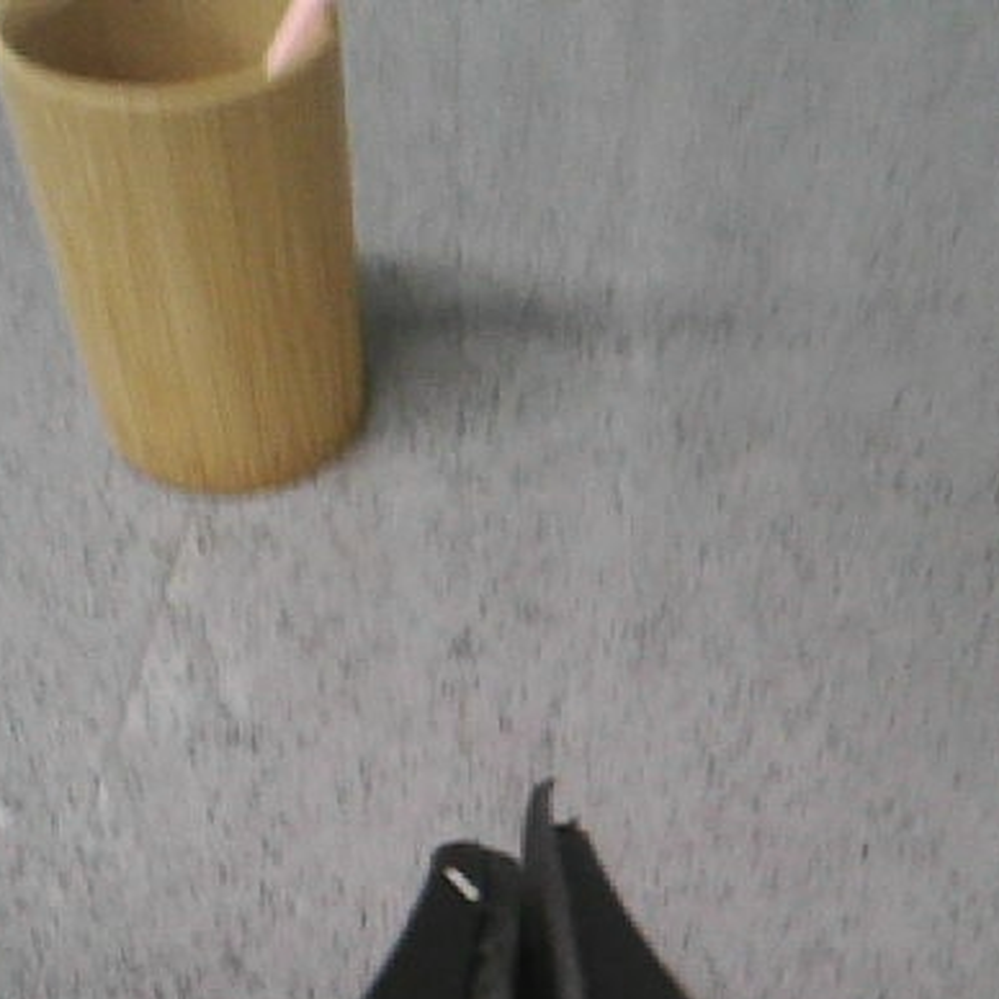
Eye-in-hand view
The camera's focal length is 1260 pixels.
<question>Stitching this image onto the right end of a panorama, would the pale pink chopstick at pixel (x=284, y=52) sit nearer the stitch line than the far edge?
A. no
B. yes</question>
<answer>B</answer>
<question>Does the right side of the frame lie nearer to the taller bamboo holder at pixel (x=186, y=173) than the left side does?
A. no
B. yes</question>
<answer>A</answer>
